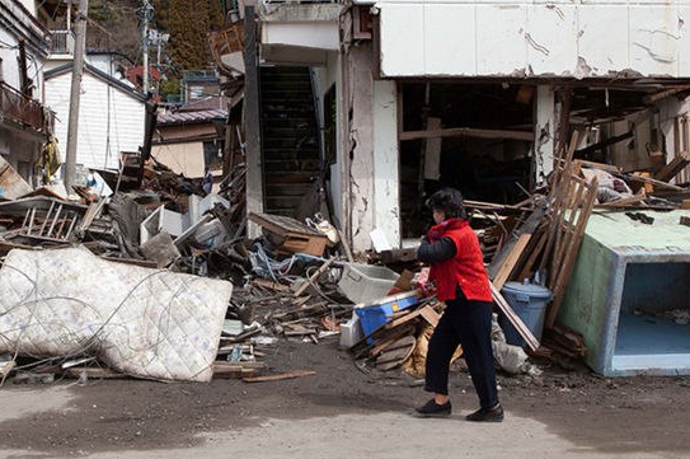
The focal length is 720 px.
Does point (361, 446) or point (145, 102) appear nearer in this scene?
point (361, 446)

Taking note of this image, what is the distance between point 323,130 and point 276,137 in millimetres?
1113

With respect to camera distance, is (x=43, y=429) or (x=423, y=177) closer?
(x=43, y=429)

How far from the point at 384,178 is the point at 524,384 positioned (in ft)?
16.5

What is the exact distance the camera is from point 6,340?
6906 millimetres

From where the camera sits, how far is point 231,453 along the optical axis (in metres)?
5.00

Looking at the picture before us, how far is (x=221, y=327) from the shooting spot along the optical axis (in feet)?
23.6

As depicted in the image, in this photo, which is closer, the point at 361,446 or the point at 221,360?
the point at 361,446

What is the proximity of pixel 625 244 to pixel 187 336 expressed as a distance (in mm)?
4364

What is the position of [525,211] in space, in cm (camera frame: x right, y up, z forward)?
(227, 22, 907)

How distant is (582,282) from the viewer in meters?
7.36

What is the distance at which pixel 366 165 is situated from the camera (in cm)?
1120

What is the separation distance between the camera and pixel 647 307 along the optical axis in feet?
29.4

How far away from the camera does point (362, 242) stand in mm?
11240

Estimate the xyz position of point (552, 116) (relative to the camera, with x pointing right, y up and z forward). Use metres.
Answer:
(3.37, 1.84, 11.69)

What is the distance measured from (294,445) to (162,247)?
5650 millimetres

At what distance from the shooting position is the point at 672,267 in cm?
881

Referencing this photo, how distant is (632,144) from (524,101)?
4.19 meters

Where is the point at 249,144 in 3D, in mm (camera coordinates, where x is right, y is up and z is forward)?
(-1806, 1613, 13560)

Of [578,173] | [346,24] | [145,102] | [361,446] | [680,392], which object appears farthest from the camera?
[145,102]

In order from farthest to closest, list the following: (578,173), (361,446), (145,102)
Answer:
(145,102)
(578,173)
(361,446)

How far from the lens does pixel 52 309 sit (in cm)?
705

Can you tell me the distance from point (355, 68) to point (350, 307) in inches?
159
